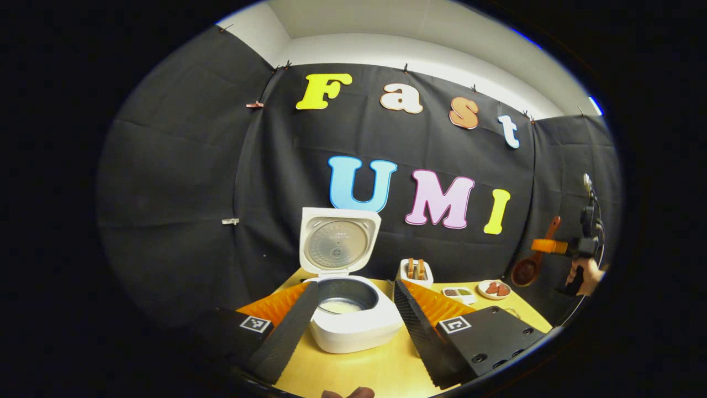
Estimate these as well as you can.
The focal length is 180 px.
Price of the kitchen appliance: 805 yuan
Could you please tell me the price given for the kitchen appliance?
805 yuan
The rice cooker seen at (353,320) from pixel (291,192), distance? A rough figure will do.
Looks like 71 cm.
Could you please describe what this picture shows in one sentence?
A fisheye view shows a gripper's two jaws around an open white rice cooker on a table, with small dishes nearby and large colourful letters on a black curtain behind.
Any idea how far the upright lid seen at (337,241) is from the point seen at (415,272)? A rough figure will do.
Estimated: 32 cm.
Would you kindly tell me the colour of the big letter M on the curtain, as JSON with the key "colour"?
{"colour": "pink"}
